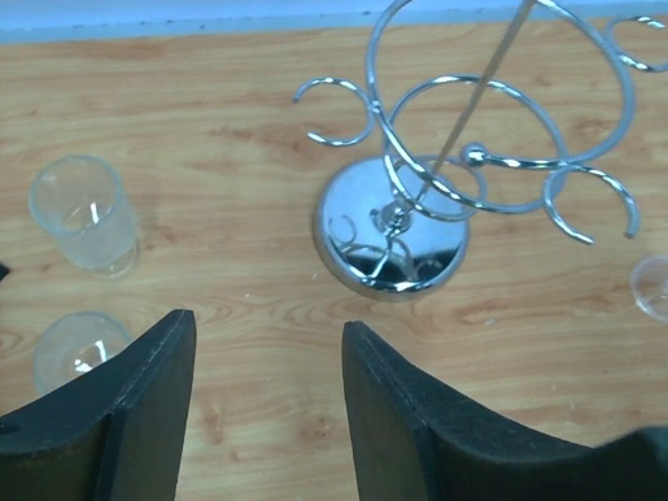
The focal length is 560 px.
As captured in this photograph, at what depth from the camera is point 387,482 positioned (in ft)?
0.30

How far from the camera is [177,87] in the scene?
0.58 metres

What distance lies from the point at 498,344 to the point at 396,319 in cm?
9.4

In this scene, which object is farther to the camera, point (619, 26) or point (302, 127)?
point (619, 26)

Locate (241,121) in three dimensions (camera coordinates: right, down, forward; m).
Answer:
(-0.097, -0.133, 0.574)

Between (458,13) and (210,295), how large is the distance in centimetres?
43.9

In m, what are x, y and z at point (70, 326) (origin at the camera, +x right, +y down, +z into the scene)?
(-0.221, 0.064, 0.446)

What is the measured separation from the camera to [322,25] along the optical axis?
0.65 metres

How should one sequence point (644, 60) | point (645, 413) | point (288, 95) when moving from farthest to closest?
1. point (644, 60)
2. point (288, 95)
3. point (645, 413)

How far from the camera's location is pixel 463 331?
0.52m

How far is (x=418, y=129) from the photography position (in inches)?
23.58

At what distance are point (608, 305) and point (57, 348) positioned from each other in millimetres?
495

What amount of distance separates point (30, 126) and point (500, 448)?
0.59 metres

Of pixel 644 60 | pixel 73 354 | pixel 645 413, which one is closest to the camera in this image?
pixel 73 354

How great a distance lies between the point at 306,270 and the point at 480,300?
163 millimetres

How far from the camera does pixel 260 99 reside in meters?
0.59

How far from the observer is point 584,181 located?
0.60m

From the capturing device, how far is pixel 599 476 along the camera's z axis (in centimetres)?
4.1

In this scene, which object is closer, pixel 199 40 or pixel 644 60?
pixel 199 40

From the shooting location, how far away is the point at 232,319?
0.49m

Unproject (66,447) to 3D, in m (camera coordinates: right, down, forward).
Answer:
(-0.029, 0.022, 0.058)

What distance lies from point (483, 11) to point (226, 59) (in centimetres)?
30.7

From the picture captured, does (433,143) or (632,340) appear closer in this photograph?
(632,340)
